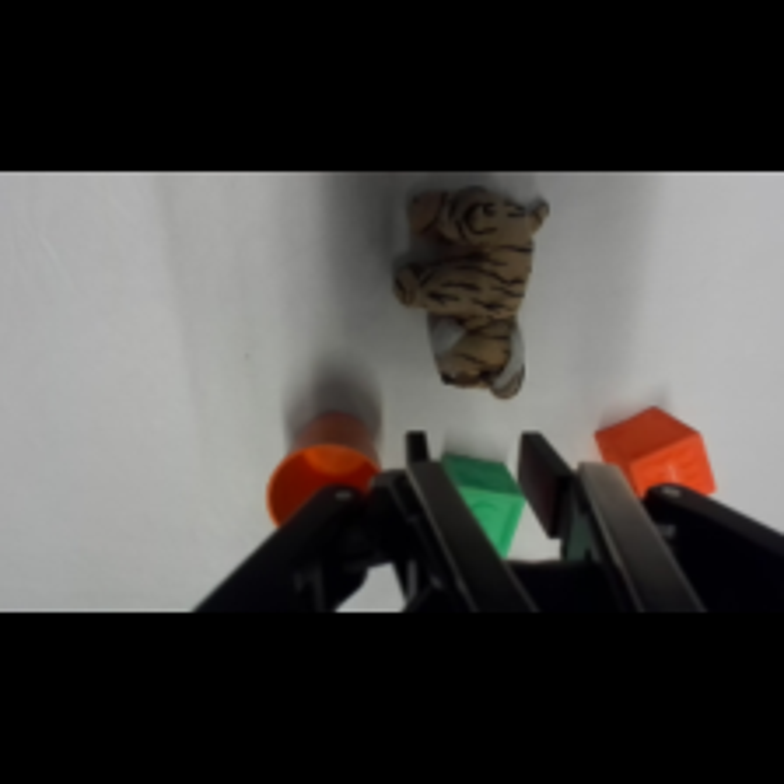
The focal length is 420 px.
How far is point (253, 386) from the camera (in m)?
0.330
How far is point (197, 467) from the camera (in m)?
0.349
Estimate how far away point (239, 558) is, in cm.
37.9
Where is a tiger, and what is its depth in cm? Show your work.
Pixel: (470, 288)
Endpoints: (395, 276), (523, 295)
Span in pixels = sqrt((523 - 395)^2 + (295 - 276)^2) = 129 px
Real span ≈ 8.6 cm
Depth = focal length * real span / span in pixels = 420 * 8.6 / 129 = 28.0 cm
